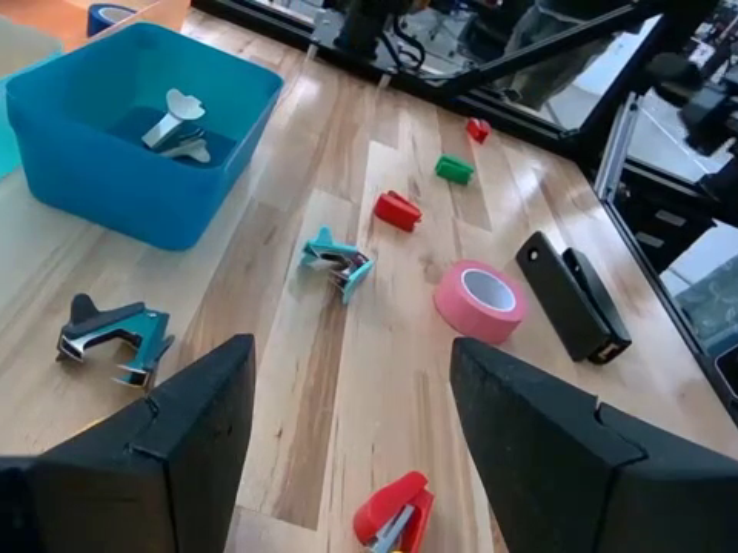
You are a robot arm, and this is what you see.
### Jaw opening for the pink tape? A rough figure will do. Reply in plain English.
Something like 6 cm.

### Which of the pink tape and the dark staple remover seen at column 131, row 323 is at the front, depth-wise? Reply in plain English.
The dark staple remover, it seems.

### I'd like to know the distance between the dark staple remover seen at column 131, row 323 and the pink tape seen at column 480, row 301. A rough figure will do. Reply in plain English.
Around 23 cm.

